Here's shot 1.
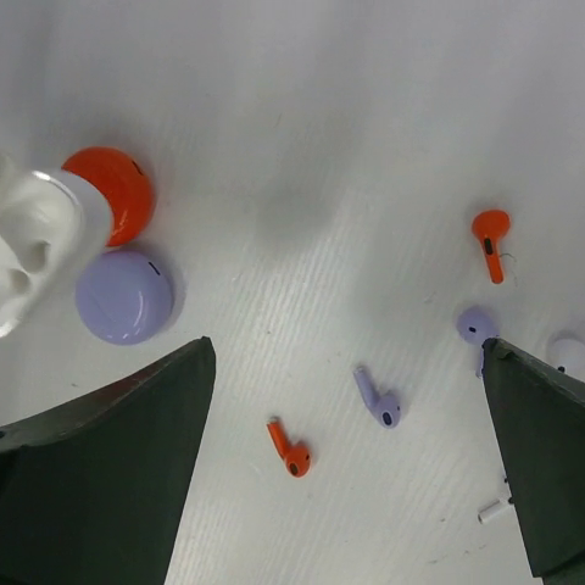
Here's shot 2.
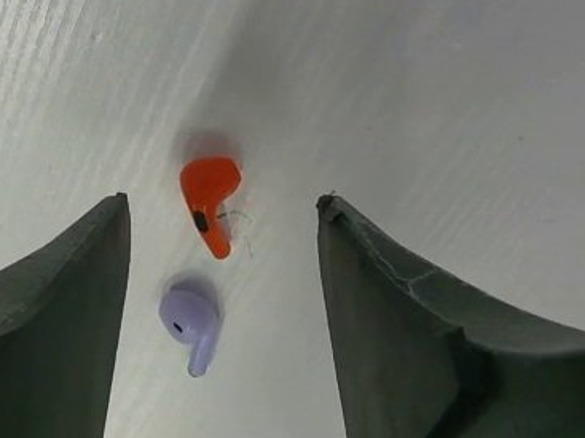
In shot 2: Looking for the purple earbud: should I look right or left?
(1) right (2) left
(2)
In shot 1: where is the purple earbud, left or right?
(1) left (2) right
(2)
